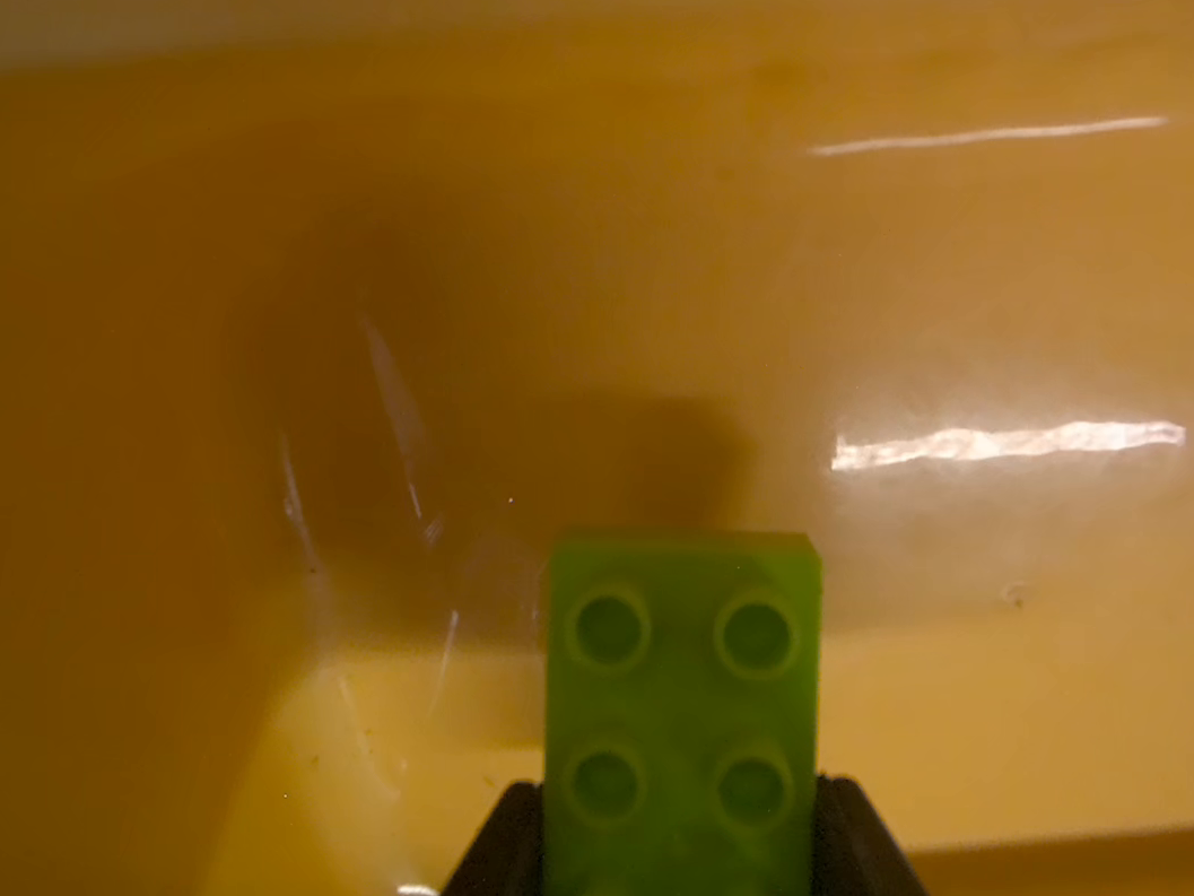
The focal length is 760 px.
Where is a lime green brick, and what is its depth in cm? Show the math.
Location: (679, 615)
Edges: (545, 804), (809, 809)
Apparent size = sqrt((809 - 545)^2 + (809 - 804)^2) = 264 px
Actual size ≈ 3.0 cm
Depth = focal length * actual size / apparent size = 760 * 3.0 / 264 = 8.6 cm
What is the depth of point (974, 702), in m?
0.124
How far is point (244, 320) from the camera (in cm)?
9.5
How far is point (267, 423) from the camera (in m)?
0.100
